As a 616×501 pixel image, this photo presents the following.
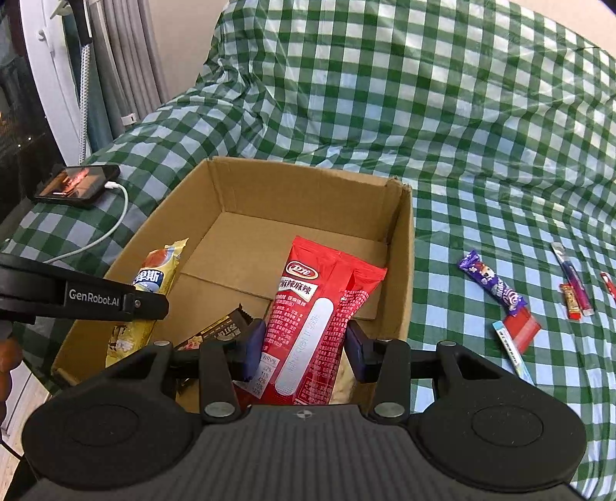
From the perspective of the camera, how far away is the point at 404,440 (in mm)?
46

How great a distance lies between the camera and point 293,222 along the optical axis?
0.427 meters

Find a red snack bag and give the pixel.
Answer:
(312, 308)

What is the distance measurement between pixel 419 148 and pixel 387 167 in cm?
8.1

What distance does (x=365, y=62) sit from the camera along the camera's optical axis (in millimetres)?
477

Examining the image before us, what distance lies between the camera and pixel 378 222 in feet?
1.239

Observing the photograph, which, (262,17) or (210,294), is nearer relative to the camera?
(210,294)

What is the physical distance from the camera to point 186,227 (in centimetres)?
36.6

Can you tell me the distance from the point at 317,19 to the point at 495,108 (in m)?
0.407

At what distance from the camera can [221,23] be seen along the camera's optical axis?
490mm

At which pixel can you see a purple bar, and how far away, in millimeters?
(493, 285), 347 millimeters

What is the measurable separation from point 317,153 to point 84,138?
621 mm

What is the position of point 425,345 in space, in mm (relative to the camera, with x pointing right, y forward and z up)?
(146, 320, -107)

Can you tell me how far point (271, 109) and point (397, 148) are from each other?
0.280 m

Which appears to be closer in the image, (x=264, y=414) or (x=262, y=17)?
(x=264, y=414)

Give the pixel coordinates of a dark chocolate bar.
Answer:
(223,328)

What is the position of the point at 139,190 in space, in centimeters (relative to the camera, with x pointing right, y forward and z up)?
(-23.0, 34.3, 9.3)

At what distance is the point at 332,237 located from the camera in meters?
0.411

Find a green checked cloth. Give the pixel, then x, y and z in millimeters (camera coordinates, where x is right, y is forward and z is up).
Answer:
(443,135), at (279, 499, 248)

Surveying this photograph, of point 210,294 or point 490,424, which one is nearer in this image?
point 490,424

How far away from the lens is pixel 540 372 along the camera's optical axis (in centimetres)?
26.6
